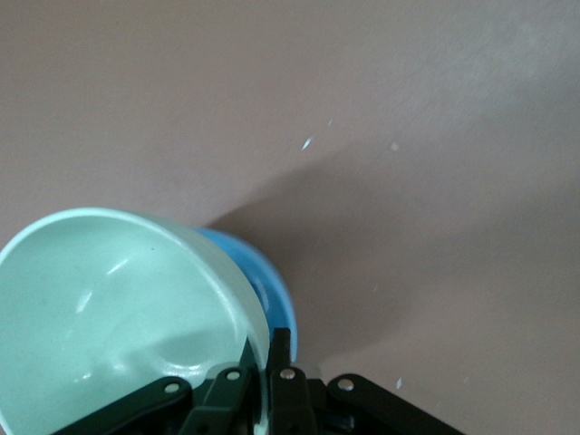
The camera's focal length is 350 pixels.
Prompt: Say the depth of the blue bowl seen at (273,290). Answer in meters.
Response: 0.236 m

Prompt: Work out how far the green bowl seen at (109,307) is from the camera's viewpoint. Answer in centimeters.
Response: 17.3 cm

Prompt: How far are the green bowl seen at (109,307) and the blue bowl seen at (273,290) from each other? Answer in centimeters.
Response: 10.0 cm

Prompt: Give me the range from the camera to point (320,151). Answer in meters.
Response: 0.238 m

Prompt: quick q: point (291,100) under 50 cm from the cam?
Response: yes

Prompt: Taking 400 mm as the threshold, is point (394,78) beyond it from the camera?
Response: no

